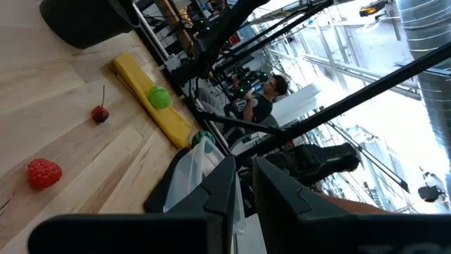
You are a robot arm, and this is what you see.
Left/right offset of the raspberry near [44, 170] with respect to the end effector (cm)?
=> Around 17.6 centimetres left.
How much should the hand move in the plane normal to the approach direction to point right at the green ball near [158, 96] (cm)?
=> It's 16.0 centimetres left and 4.7 centimetres down in the gripper's frame.
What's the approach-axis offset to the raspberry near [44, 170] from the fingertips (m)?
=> 0.082 metres ahead.
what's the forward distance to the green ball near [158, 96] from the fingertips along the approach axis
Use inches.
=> Roughly 15.5 inches.
